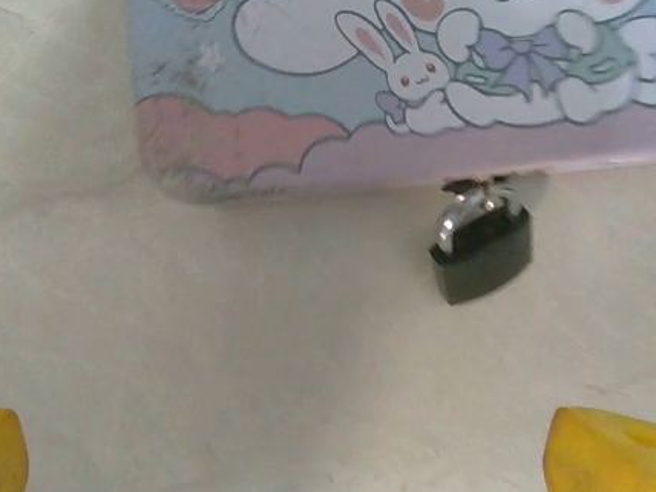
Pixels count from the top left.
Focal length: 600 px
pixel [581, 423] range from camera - 0.088 meters
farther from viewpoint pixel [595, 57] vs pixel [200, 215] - pixel [200, 215]
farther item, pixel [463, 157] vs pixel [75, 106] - pixel [75, 106]
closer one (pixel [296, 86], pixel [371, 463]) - pixel [296, 86]
